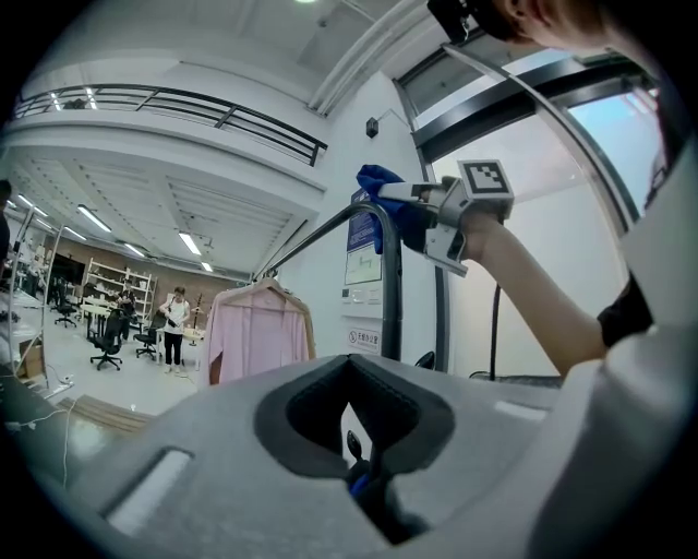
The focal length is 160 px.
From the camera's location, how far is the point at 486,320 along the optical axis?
25.84 inches

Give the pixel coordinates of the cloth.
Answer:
(376,175)

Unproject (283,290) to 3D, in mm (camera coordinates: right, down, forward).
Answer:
(-340, 68, 807)

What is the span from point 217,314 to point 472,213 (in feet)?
2.775

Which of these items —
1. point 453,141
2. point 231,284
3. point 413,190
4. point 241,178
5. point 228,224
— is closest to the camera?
point 413,190

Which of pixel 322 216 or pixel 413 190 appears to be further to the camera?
pixel 322 216

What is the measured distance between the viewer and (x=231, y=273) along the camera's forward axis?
4769mm

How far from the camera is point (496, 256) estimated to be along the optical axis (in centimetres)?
16.8

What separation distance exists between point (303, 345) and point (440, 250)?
0.820 meters

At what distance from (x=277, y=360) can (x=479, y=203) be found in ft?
2.984

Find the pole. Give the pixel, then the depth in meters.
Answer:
[389, 294], 0.195 meters

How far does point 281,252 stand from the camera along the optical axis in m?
2.831

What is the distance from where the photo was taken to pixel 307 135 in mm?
1943

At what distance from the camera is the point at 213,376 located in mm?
514

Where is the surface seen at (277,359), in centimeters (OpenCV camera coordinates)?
(-35.3, 40.4, 72.3)

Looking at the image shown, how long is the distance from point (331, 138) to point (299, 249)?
8.755 feet

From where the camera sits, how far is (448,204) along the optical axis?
0.584 feet

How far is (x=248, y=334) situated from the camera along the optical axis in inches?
25.64

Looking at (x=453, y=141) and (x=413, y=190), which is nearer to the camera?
(x=413, y=190)
